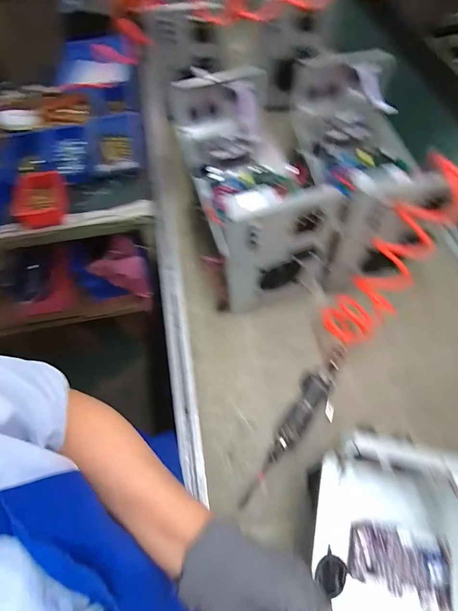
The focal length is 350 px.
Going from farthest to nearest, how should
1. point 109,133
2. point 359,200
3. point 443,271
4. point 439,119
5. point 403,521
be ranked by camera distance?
point 439,119 → point 109,133 → point 443,271 → point 359,200 → point 403,521

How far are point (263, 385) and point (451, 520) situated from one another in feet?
1.135

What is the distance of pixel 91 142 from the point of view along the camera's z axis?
963 mm

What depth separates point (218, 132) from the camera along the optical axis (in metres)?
0.762

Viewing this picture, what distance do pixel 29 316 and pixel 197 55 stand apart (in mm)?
934

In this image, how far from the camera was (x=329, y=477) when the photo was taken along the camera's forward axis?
0.431 metres

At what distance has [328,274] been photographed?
676mm

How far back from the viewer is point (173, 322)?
2.459 ft

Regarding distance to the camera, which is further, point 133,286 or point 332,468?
point 133,286

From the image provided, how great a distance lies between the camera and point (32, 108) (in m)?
1.013

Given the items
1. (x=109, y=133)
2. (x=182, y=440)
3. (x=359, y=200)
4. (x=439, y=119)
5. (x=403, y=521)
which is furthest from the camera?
(x=439, y=119)

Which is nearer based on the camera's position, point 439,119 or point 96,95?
point 96,95

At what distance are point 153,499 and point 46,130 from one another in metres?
0.992

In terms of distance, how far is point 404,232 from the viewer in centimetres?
57.2

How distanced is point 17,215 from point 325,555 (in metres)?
0.947

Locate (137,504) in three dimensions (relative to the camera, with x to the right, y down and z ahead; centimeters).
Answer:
(-7.9, 17.3, 30.6)

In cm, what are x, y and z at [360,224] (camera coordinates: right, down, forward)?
(21.2, -13.1, 57.1)

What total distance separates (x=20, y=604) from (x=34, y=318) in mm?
1100

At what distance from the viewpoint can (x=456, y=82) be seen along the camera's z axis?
1117mm

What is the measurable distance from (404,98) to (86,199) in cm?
106.9

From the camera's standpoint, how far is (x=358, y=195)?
20.84 inches

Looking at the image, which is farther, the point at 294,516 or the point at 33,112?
the point at 33,112

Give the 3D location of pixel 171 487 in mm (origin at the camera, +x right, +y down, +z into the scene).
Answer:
(-52, 164, 317)
